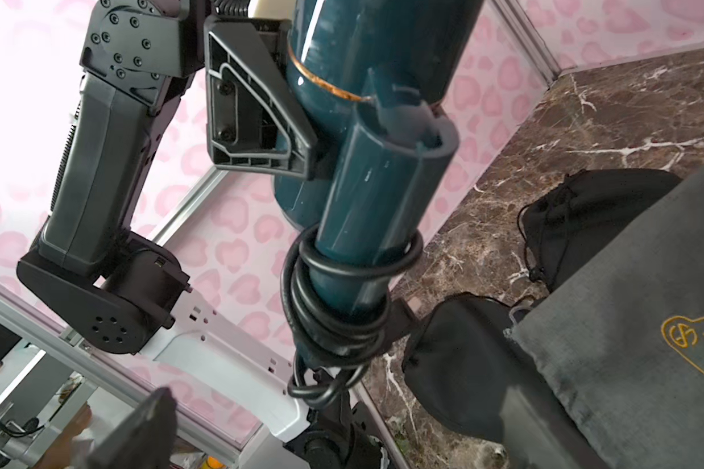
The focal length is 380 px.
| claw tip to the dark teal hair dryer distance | 6.7 cm |
